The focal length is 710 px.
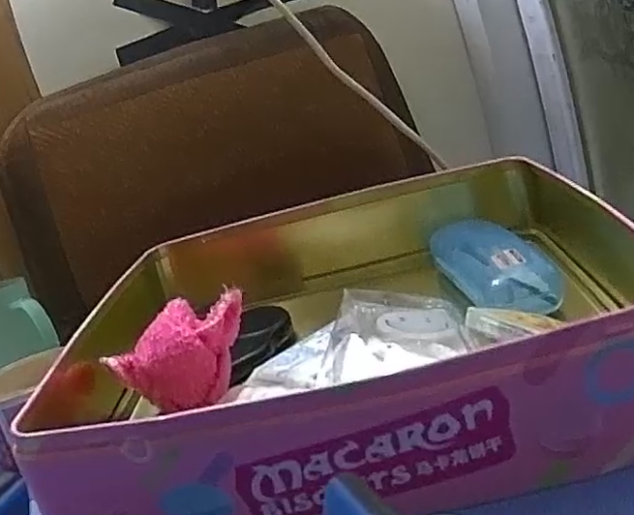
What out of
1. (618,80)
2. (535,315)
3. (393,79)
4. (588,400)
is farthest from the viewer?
(393,79)

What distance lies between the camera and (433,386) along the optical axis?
0.246 meters

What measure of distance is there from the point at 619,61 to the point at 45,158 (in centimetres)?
47.9

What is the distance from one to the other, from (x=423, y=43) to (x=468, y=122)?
3.49 inches

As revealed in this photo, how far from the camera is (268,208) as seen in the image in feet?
1.997

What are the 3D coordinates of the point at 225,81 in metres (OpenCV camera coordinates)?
(-0.073, -0.147, 0.588)

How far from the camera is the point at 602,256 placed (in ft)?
1.272

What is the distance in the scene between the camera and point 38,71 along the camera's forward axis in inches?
22.38

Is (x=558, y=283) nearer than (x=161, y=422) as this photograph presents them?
No

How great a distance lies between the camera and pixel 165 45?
23.33 inches

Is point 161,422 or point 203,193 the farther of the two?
point 203,193

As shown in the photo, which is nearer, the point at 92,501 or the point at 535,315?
the point at 92,501

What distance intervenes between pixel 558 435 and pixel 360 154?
408 mm

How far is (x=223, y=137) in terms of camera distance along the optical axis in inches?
23.29

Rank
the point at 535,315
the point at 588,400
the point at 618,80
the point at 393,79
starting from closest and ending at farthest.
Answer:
the point at 588,400
the point at 535,315
the point at 618,80
the point at 393,79

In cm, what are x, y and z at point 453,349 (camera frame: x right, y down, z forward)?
(6.5, 4.2, 33.6)

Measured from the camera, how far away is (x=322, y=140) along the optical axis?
61.6cm

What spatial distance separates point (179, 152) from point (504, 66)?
316 mm

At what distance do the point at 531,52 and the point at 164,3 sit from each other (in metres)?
0.336

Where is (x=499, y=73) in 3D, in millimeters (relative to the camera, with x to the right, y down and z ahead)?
(177, -175, 658)

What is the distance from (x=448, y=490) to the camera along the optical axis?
0.260m

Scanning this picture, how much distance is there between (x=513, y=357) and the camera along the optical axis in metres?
0.243

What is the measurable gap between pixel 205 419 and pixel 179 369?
11.7 cm
